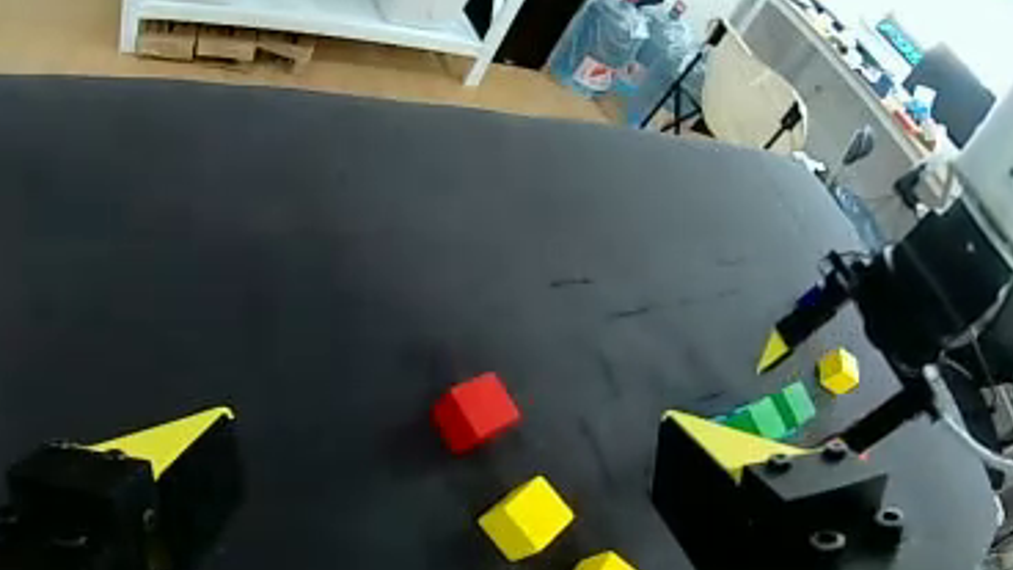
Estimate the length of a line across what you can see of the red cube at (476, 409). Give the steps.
Physical size ≈ 4.0 cm
Endpoints: (441, 431), (507, 391)
Size in the image = sqrt((507 - 441)^2 + (431 - 391)^2) = 77 px
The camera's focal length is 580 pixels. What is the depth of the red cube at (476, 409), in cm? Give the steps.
Depth = focal length * physical size / size in the image = 580 * 4.0 / 77 = 30.1 cm
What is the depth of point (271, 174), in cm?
36.5
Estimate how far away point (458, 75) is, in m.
1.91
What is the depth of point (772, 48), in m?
2.65
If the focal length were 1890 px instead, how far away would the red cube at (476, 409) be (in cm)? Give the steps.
Depth = focal length * physical size / size in the image = 1890 * 4.0 / 77 = 98.2 cm
